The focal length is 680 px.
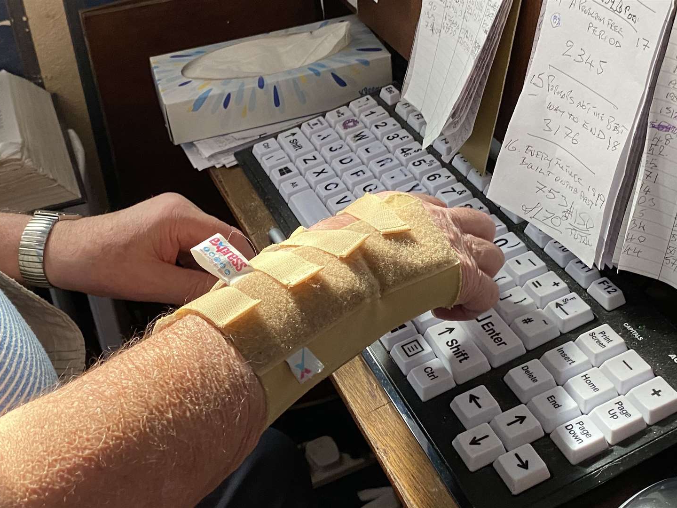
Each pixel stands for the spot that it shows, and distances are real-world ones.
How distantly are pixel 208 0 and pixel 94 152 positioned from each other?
342 millimetres

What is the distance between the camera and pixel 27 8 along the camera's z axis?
1.01m

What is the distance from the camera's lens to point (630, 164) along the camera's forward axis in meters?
0.52

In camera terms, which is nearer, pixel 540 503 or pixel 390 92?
pixel 540 503

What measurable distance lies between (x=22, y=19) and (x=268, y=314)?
0.82 meters

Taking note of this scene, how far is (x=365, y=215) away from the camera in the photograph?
531 mm

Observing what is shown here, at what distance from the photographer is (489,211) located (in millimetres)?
650

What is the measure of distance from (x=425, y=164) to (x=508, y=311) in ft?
0.70

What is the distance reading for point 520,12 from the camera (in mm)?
614

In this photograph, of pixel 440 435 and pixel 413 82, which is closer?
pixel 440 435

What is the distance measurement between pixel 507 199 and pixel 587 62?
0.15 m

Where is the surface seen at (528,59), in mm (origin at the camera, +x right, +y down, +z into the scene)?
(177, -181, 629)

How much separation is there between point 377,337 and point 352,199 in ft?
0.69

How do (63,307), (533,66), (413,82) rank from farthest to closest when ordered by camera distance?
(63,307) → (413,82) → (533,66)

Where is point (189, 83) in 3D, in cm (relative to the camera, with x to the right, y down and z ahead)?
(-19, -22, 88)

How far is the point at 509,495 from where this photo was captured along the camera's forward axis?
447 millimetres

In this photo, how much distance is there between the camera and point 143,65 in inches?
40.0

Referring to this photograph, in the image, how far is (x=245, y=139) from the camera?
860 millimetres

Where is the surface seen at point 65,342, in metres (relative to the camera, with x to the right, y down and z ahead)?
(-0.28, 0.09, 0.70)

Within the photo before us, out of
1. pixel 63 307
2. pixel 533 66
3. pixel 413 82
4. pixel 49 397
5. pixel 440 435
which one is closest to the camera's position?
pixel 49 397

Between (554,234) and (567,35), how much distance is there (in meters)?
0.17

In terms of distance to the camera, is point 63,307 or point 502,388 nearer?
point 502,388

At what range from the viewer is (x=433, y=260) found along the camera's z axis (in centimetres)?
51
